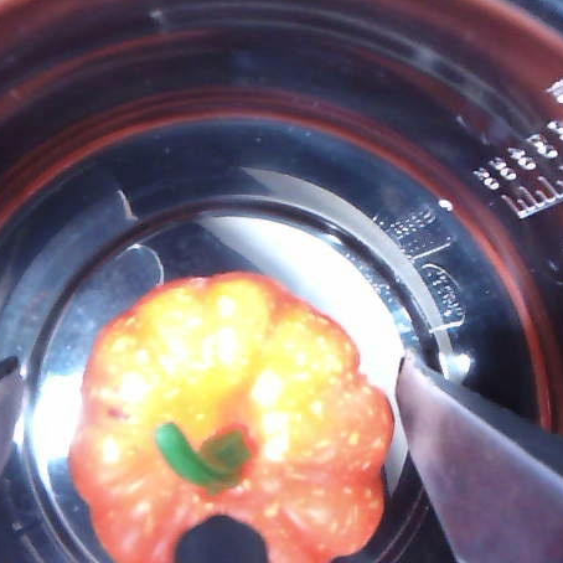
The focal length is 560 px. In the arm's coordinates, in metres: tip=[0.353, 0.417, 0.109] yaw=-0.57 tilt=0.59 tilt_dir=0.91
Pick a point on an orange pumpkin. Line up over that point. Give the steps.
Orange pumpkin: pixel (239, 402)
Spot straight below the gripper: (211, 371)
Offset right in the picture ≈ 0.004 m
Offset up in the picture ≈ -0.007 m
Picture right, in the arm's axes = (cos(yaw), sin(yaw)) = (cos(-0.57), sin(-0.57)) = (0.842, -0.540)
Picture up, in the arm's axes = (-sin(yaw), cos(yaw)) = (0.540, 0.842)
Move = offset right × picture right + offset up × picture up = 0.004 × (0.842, -0.540) + (-0.007) × (0.540, 0.842) = (0.000, -0.008) m
New position = tip + move = (0.353, 0.417) + (0.000, -0.008) = (0.353, 0.409) m
Distance to move = √(0.000² + (-0.008)²) = 0.008 m
Lined up before the move (within 0.02 m)? 0.008 < 0.02, so yes
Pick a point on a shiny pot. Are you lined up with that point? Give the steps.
Shiny pot: pixel (500, 130)
Spot straight below the gripper: (211, 371)
Offset right in the picture ≈ 0.068 m
Offset up in the picture ≈ 0.058 m
Picture right, in the arm's axes = (cos(yaw), sin(yaw)) = (cos(-0.57), sin(-0.57)) = (0.842, -0.540)
Picture up, in the arm's axes = (-sin(yaw), cos(yaw)) = (0.540, 0.842)
Move = offset right × picture right + offset up × picture up = 0.068 × (0.842, -0.540) + 0.058 × (0.540, 0.842) = (0.089, 0.012) m
New position = tip + move = (0.353, 0.417) + (0.089, 0.012) = (0.442, 0.429) m
Distance to move = √(0.089² + 0.012²) = 0.090 m
Lined up (within 0.02 m)? 0.090 ≥ 0.02, so no
